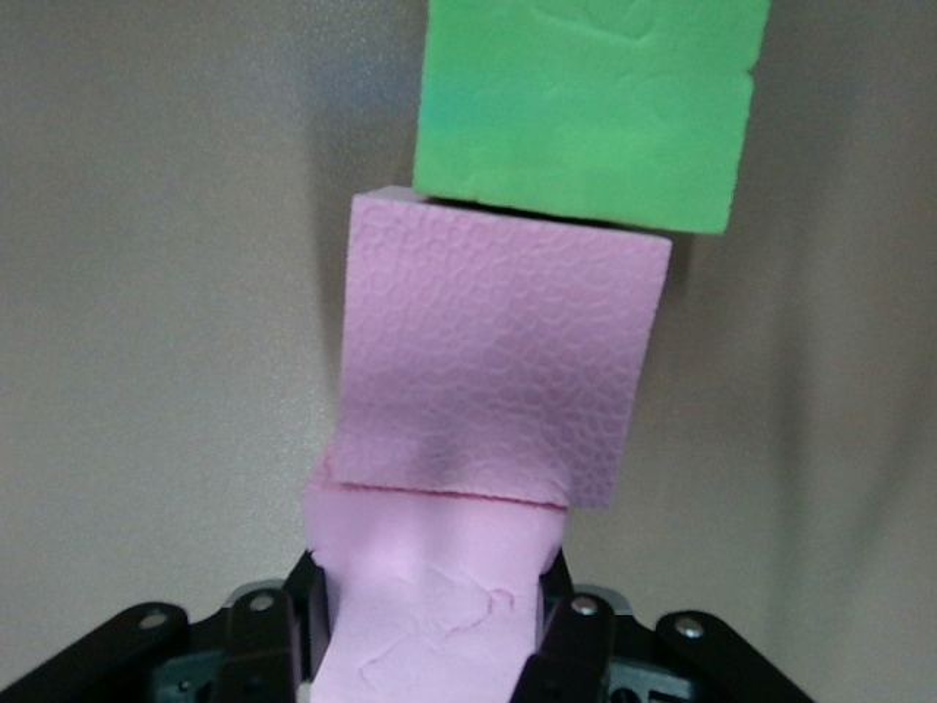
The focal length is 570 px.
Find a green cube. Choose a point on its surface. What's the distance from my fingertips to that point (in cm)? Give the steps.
Where the fingertips would meet: at (437, 572), depth ~ 16.4 cm
Green cube: at (567, 109), depth ~ 9.9 cm
Forward = object depth - fingertip depth = 9.9 - 16.4 = -6.5 cm
Right of the fingertips ~ 2.7 cm
Down from the fingertips ~ -10.6 cm
Total distance = sqrt(forward**2 + right**2 + down**2) = sqrt((-6.5)**2 + 2.7**2 + (-10.6)**2) = 12.7 cm
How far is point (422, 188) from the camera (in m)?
0.102
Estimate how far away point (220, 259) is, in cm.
16.5
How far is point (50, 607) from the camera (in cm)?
20.0
